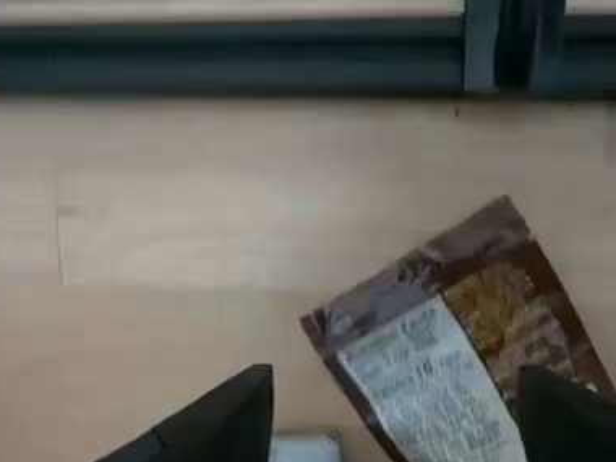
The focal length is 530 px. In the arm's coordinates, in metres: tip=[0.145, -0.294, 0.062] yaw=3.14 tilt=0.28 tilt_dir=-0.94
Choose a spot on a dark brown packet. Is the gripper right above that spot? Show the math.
Dark brown packet: pixel (461, 386)
Where the gripper would land: (411, 324)
Gap right in the image: about 0.017 m
Gap up in the image: about -0.021 m
Image right, in the arm's axes = (cos(yaw), sin(yaw)) = (cos(3.14), sin(3.14)) = (-1.000, 0.002)
Image up, in the arm's axes = (-sin(yaw), cos(yaw)) = (-0.002, -1.000)
Move = gap right * image right + gap up * image up = 0.017 * (-1.000, 0.002) + (-0.021) * (-0.002, -1.000) = (-0.017, 0.021) m
Goal = tip + move = (0.145, -0.294) + (-0.017, 0.021) = (0.128, -0.273) m
Distance to move = sqrt((-0.017)^2 + 0.021^2) = 0.027 m
Lined up (within 0.02 m)? 0.027 >= 0.02, so no
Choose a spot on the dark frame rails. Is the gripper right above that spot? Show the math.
Dark frame rails: pixel (313, 51)
Where the gripper would land: (411, 324)
Gap right in the image: about -0.030 m
Gap up in the image: about 0.083 m
Image right, in the arm's axes = (cos(yaw), sin(yaw)) = (cos(3.14), sin(3.14)) = (-1.000, 0.002)
Image up, in the arm's axes = (-sin(yaw), cos(yaw)) = (-0.002, -1.000)
Move = gap right * image right + gap up * image up = -0.030 * (-1.000, 0.002) + 0.083 * (-0.002, -1.000) = (0.030, -0.083) m
Goal = tip + move = (0.145, -0.294) + (0.030, -0.083) = (0.175, -0.377) m
Distance to move = sqrt(0.030^2 + (-0.083)^2) = 0.088 m
Lined up (within 0.02 m)? 0.088 >= 0.02, so no
